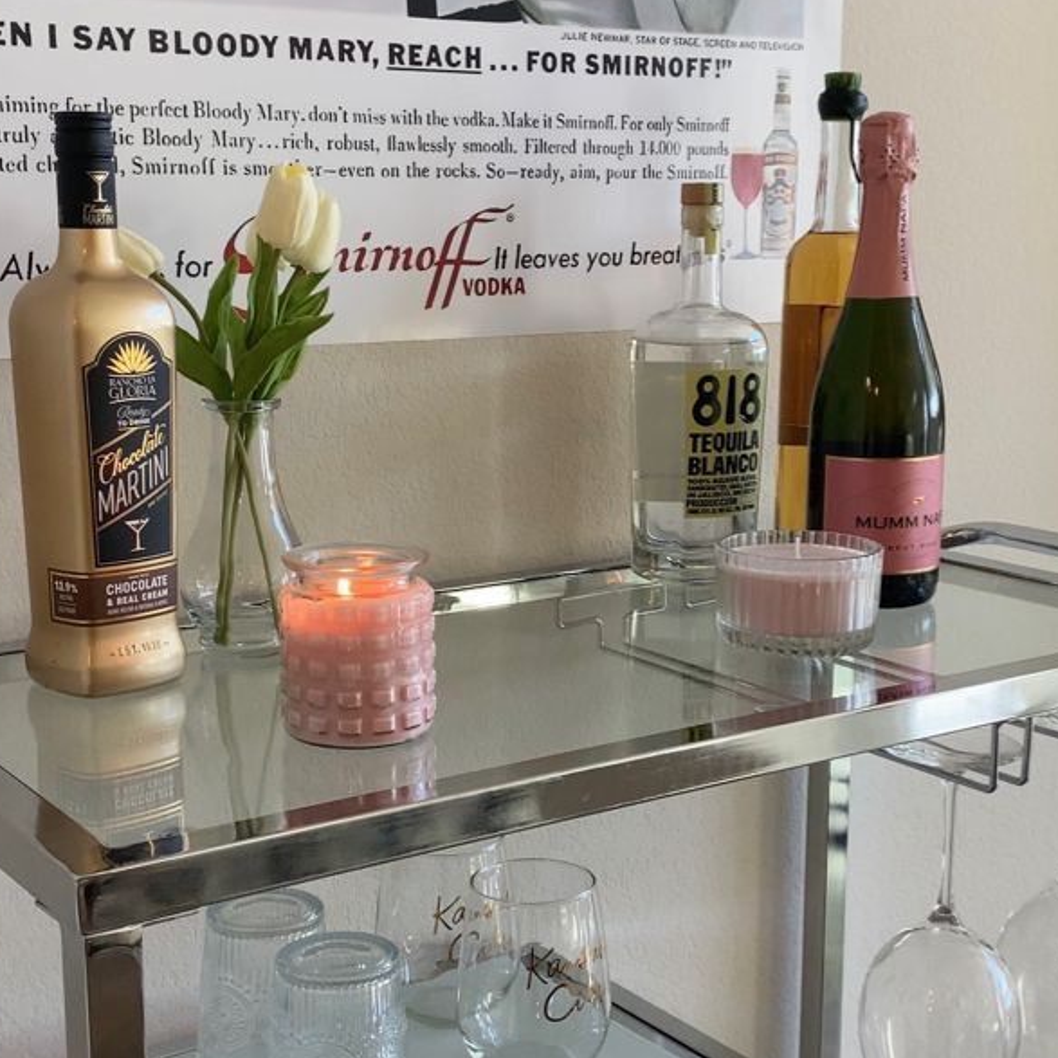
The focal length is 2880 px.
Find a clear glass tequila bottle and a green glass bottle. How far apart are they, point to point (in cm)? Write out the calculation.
Clear glass tequila bottle: pixel (696, 410), depth ≈ 171.2 cm
Green glass bottle: pixel (884, 388), depth ≈ 167.4 cm
Difference across the image ≈ 10.7 cm
Depth difference = 171.2 - 167.4 = 3.8 cm
Total distance = √(difference across the image² + depth difference²) = √(10.7² + 3.8²) = 11.4 cm
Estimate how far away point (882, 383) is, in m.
1.674
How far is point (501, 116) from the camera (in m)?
1.729
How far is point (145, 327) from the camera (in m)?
1.446
